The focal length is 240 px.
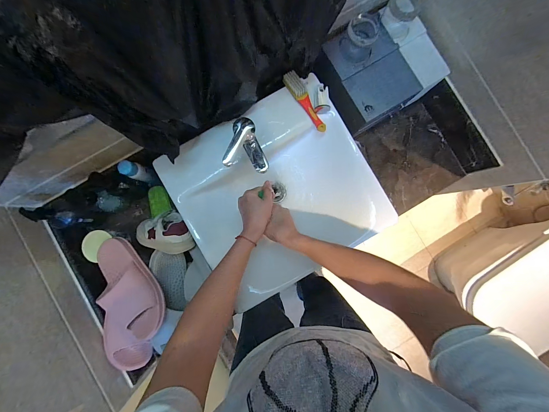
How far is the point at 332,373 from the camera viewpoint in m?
0.25

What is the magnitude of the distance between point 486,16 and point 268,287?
0.74 meters

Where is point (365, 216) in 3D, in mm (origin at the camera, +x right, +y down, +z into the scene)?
(229, 27, 601)

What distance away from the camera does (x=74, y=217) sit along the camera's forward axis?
577 millimetres

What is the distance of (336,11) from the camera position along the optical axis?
0.42 m

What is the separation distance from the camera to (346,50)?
56.4 centimetres

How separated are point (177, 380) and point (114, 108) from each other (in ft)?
1.21

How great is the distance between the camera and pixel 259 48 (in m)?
0.40

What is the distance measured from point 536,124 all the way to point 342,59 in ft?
1.40

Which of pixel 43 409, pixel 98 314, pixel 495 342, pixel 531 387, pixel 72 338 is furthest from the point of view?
pixel 98 314

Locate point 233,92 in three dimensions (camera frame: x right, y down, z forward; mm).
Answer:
(-79, -217, 459)

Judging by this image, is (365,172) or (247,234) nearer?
(247,234)

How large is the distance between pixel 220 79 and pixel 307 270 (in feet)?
1.45

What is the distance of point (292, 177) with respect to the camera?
64.7 centimetres

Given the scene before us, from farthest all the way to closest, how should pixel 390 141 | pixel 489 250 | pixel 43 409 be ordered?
pixel 489 250 → pixel 390 141 → pixel 43 409

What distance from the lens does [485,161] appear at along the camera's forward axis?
627 millimetres

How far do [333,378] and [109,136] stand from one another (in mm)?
565

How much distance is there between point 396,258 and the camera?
4.170 ft

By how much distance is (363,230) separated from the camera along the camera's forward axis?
0.57m

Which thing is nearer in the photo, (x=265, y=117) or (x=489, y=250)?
(x=265, y=117)

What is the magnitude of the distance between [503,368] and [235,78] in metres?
0.51

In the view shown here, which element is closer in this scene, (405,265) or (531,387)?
(531,387)

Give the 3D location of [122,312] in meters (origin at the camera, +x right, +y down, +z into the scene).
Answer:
(-0.337, 0.235, 0.529)
